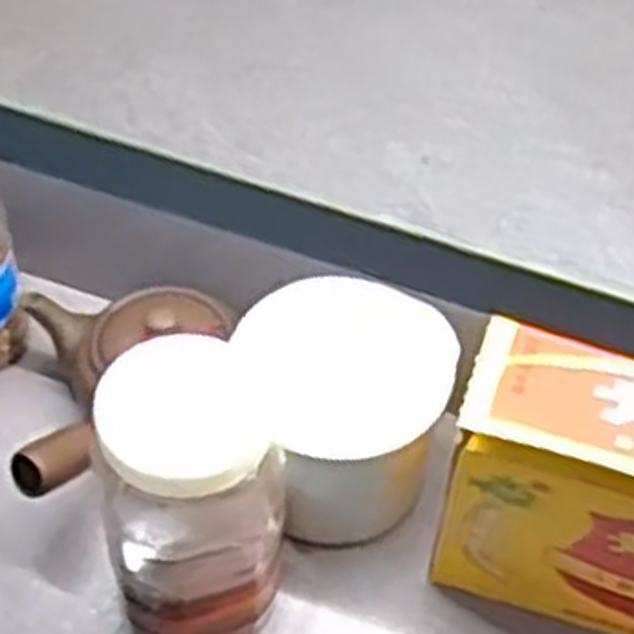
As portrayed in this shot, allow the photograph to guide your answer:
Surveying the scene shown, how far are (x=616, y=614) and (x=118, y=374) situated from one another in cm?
27.2

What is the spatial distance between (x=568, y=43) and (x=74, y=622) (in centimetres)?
41.4

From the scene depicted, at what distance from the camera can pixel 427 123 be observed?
31.9 cm

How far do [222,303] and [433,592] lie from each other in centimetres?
18.6

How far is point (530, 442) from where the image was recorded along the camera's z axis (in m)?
0.542

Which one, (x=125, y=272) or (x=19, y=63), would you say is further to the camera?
(x=125, y=272)

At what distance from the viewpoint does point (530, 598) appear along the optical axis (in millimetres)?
619

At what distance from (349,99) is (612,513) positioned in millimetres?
299

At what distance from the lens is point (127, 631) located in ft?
2.060

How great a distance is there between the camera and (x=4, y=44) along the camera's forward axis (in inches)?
13.04

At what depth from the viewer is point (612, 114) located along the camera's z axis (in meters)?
0.323

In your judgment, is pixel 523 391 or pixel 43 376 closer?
pixel 523 391

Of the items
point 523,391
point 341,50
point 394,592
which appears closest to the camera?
point 341,50

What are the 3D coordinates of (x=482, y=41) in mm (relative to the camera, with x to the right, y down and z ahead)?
(44, -73, 340)

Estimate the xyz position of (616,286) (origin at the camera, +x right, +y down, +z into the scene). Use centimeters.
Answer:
(6.9, -0.7, 28.8)

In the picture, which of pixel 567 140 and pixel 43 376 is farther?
pixel 43 376

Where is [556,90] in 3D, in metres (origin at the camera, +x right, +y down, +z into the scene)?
(0.062, -0.058, 0.328)

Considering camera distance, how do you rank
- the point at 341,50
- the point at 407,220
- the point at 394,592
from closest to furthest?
the point at 407,220
the point at 341,50
the point at 394,592

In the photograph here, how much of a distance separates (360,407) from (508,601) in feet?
0.438

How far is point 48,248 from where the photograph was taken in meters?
0.697

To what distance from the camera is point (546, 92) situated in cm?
32.8

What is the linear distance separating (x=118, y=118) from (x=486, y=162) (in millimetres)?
90

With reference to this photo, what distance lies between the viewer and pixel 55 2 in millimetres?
343
